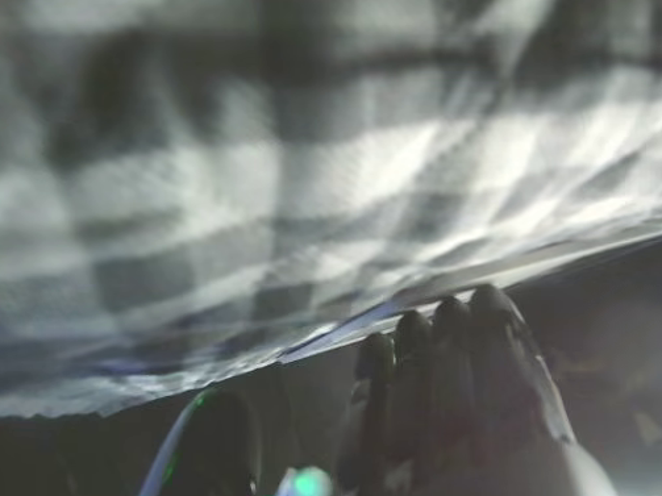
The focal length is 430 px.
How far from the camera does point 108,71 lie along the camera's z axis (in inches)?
1.82

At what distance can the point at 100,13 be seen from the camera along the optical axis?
0.146 ft

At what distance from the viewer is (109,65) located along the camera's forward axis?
46mm

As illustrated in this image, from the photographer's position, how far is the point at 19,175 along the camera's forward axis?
1.82 inches

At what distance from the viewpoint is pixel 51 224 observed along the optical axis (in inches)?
1.98

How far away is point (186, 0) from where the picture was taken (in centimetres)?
4.7

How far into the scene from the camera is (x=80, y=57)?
0.045m

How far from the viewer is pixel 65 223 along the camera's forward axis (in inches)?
2.01

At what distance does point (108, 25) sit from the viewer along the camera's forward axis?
0.148ft
